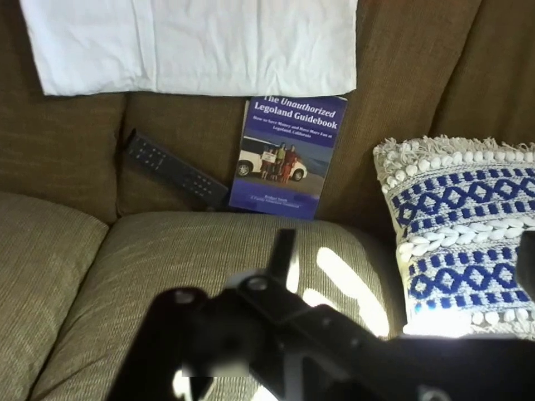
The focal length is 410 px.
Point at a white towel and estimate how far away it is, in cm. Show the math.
Pixel: (220, 48)
Opposite edges: (32, 48), (354, 48)
Span in pixels = 354 - 32 = 322 px
Actual span ≈ 47.9 cm
Distance from the camera = focal length · actual span / span in pixels = 410 · 47.9 / 322 = 61.0 cm
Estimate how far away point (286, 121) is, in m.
0.683
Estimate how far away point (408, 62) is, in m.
0.684
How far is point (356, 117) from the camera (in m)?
0.704
